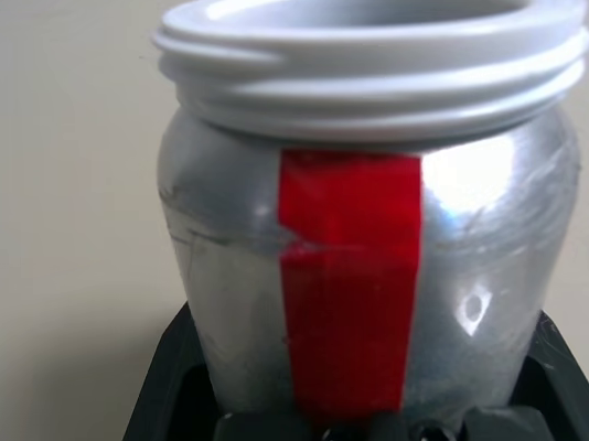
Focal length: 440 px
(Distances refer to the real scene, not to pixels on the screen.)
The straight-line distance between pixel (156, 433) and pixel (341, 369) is 3 cm.
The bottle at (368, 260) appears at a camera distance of 5 cm.
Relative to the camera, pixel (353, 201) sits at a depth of 5 cm.
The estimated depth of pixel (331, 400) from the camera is 7 cm.
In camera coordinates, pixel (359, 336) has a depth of 6 cm.
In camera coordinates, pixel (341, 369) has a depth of 6 cm.
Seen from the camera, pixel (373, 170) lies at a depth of 5 cm.
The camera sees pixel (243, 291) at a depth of 6 cm.
